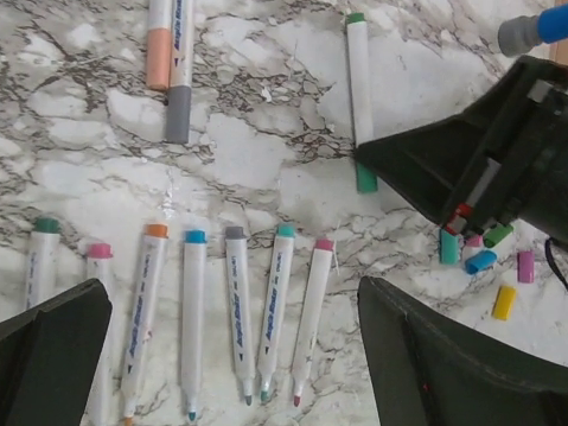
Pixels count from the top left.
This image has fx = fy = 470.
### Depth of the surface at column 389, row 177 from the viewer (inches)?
Somewhere near 12.3in.

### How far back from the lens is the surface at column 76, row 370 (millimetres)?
116mm.

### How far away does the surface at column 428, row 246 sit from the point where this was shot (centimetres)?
Approximately 38.7cm.

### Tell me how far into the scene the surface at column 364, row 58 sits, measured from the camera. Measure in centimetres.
It's roughly 33.9cm from the lens.

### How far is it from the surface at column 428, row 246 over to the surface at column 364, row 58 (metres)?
Looks like 0.157m.

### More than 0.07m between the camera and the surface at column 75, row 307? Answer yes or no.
Yes.

